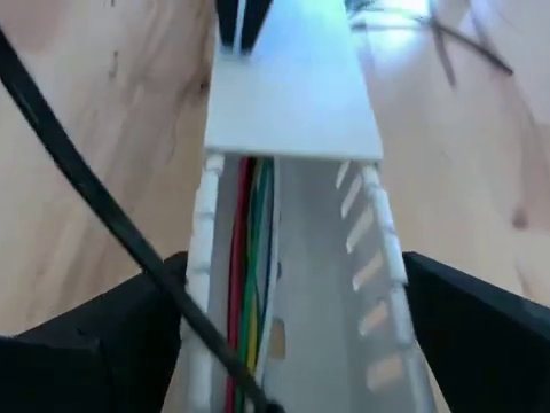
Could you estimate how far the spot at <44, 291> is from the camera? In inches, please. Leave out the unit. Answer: 4.7
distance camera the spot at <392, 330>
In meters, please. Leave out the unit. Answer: 0.090
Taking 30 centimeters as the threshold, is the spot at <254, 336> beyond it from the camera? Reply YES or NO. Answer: NO
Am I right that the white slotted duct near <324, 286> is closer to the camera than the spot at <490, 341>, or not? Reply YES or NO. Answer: NO
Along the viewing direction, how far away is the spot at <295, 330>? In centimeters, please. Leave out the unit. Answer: 12.1
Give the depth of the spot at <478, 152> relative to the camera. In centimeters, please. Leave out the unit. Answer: 19.3
